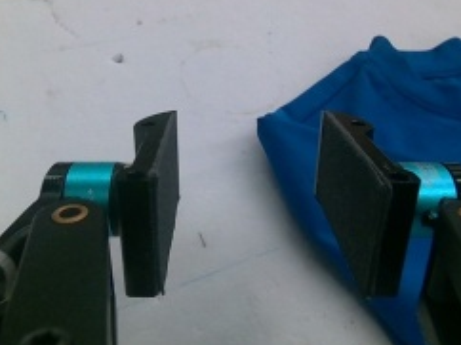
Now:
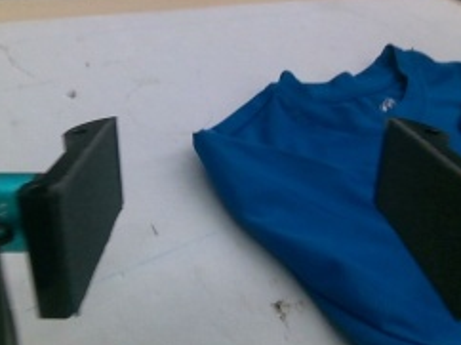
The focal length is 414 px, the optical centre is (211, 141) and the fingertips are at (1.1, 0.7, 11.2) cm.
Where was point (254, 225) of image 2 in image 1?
[324, 243]
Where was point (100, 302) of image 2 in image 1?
[131, 332]
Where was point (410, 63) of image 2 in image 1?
out of view
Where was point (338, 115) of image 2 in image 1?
[444, 95]
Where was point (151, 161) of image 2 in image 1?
[205, 147]
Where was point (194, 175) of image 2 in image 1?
[256, 169]
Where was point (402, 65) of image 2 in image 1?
out of view
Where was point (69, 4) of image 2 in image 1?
out of view
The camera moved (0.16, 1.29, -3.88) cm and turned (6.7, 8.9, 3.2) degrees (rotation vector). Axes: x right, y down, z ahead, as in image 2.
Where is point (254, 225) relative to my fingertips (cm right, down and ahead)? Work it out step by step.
Match in image 1: (324, 243)
Lens distortion: small
With the camera's turn undone = (324, 243) rotated by (-6.7, -8.9, -3.2) degrees = (267, 287)
Shift in y = 287 − 225 = 62 px
Pixels from centre = 287 − 141 = 146 px
Depth = (focal length × move down − pixels from centre × move ahead) ÷ shift = (414 × 1.29 − 146 × (-3.88)) ÷ 62 = (534.06 − (-566.48)) ÷ 62 = 1100.54 ÷ 62 = 17.8 cm
Right of the camera = (x − centre x) × depth ÷ focal length = (254 − 211) × 17.8 ÷ 414 = 1.8 cm
Down from the camera = (y − centre y) × depth ÷ focal length = (225 − 141) × 17.8 ÷ 414 = 3.6 cm
Offset = (right, down, depth) − fingertips = (1.8, 3.6, 17.8) − (1.1, 0.7, 11.2) = (0.7, 2.9, 6.6) cm
Between the fingers? no
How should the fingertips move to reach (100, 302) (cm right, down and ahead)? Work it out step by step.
Match in image 1: (131, 332)
Lens distortion: small
With the camera's turn undone = (131, 332) rotated by (-6.7, -8.9, -3.2) degrees = (67, 411)
Shift in y = 411 − 302 = 109 px
Pixels from centre = 411 − 141 = 270 px
Depth = (focal length × move down − pixels from centre × move ahead) ÷ shift = (414 × 1.29 − 270 × (-3.88)) ÷ 109 = (534.06 − (-1047.6)) ÷ 109 = 1581.66 ÷ 109 = 14.5 cm
Right of the camera = (x − centre x) × depth ÷ focal length = (100 − 211) × 14.5 ÷ 414 = -3.9 cm
Down from the camera = (y − centre y) × depth ÷ focal length = (302 − 141) × 14.5 ÷ 414 = 5.6 cm
Offset = (right, down, depth) − fingertips = (-3.9, 5.6, 14.5) − (1.1, 0.7, 11.2) = (-5.0, 4.9, 3.3) cm
Between the fingers? no
